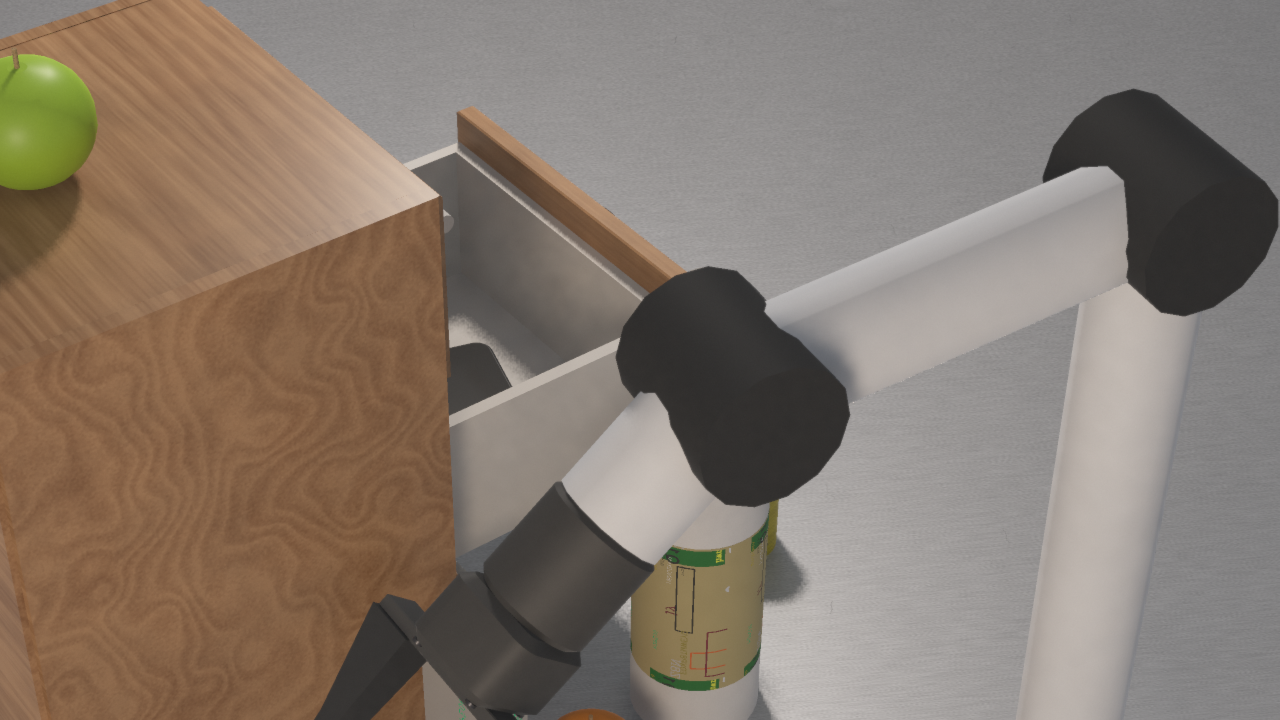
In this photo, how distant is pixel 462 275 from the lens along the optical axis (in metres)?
1.52

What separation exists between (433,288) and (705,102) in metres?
0.79

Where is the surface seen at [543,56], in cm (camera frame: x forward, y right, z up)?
(199.3, -7.9, 25.0)

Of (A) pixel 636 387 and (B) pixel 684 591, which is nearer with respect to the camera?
(A) pixel 636 387

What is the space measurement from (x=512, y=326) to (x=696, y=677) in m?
0.25

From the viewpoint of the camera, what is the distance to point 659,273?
134.3 centimetres

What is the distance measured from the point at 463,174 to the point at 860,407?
34.1cm

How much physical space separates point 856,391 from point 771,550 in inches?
24.50

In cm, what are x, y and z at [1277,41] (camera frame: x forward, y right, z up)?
(202.6, 53.3, 26.6)

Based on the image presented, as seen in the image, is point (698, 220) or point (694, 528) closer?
point (694, 528)

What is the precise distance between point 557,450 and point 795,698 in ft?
0.74

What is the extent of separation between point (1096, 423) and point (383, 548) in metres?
0.41

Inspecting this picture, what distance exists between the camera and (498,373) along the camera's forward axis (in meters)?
1.43

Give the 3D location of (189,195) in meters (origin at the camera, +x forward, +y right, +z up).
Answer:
(1.151, -0.214, 0.078)

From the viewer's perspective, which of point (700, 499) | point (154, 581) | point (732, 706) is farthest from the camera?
point (732, 706)

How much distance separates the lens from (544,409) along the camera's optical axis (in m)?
1.31

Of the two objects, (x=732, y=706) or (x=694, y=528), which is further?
(x=732, y=706)

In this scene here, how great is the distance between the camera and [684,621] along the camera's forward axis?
134.8cm

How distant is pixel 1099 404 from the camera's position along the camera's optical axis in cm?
100.3

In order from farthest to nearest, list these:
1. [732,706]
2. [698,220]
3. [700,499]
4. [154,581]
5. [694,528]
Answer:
[698,220]
[732,706]
[694,528]
[154,581]
[700,499]

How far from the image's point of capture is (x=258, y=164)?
1.17 metres

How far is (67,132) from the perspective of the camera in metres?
1.12

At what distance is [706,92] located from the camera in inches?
76.88
